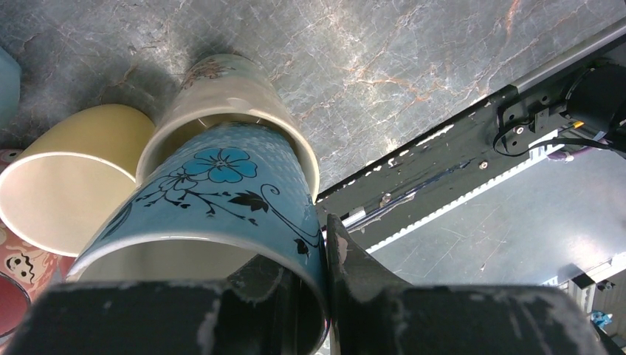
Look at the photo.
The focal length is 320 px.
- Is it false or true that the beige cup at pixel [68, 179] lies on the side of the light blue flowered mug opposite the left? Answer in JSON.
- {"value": "false"}
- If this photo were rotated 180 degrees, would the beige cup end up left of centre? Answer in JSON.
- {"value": "no"}
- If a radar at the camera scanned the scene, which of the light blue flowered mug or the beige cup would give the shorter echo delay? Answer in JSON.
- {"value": "the light blue flowered mug"}
